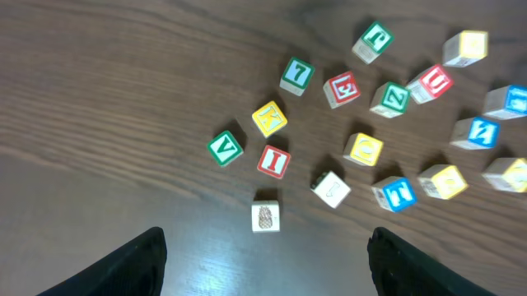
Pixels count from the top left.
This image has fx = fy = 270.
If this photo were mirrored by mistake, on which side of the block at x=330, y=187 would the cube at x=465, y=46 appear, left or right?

left

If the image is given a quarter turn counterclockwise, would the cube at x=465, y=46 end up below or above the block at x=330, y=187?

above

